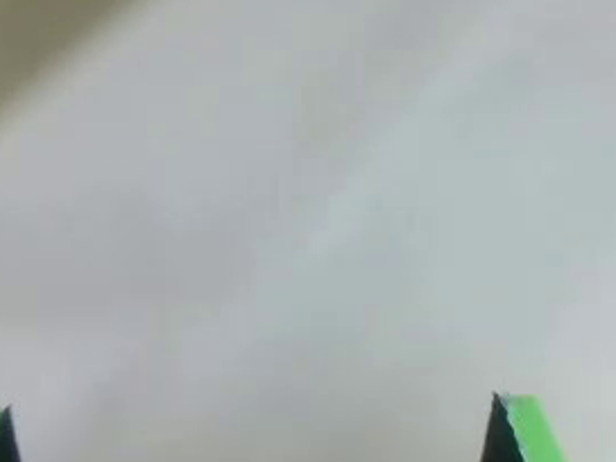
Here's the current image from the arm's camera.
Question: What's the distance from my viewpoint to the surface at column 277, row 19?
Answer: ~0.269 m

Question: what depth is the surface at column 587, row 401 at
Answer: ~0.263 m

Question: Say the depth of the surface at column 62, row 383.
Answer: ~0.266 m

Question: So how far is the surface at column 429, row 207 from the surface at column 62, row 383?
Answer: ~0.137 m

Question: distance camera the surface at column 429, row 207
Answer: ~0.266 m

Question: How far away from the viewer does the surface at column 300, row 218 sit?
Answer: ~0.267 m

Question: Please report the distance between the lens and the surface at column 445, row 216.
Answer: ~0.266 m

